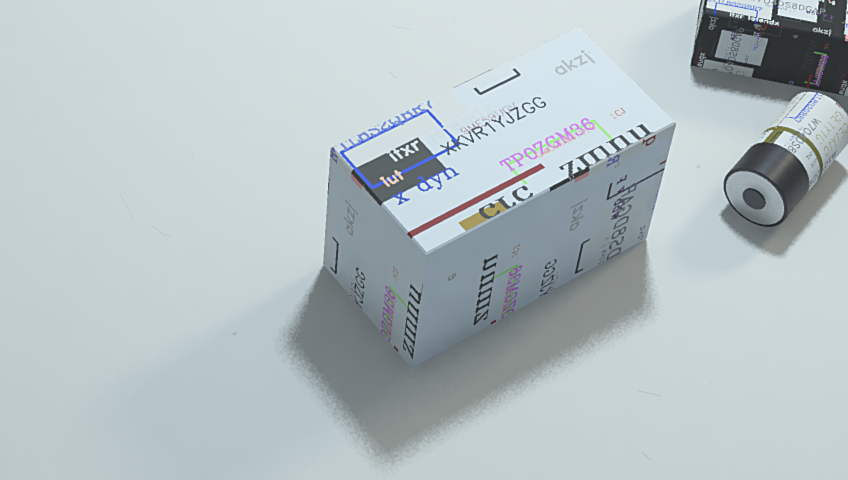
Which lies at a shorter distance from the camera: the spot at [629, 46] or the box at [493, 193]?
Answer:
box at [493, 193]
In this picture, how far from the camera is the battery at [787, 159] (millimetres)? Leave out the unit.
Answer:
918
Need depth of the spot at [604, 270] from the camera. Give it in millimetres. Leave out the unit.
Answer:
912
dist the spot at [794, 32] to the battery at [787, 159] (millimetres)? Leave out the unit.
Answer:
78
Depth reading at the spot at [389, 112] (millimetres)? Leave out the unit.
Answer:
961
The spot at [373, 98] is how far from the camera (millimetres)? Leave out the unit.
Answer:
966
I want to know how far the spot at [637, 434] is from the camera. Give it in millimetres. Leave out the unit.
Answer:
859
Work out how far the spot at [659, 165] is from the camera's viewpoint. Give it in millimetres. Leave out the unit.
Answer:
882
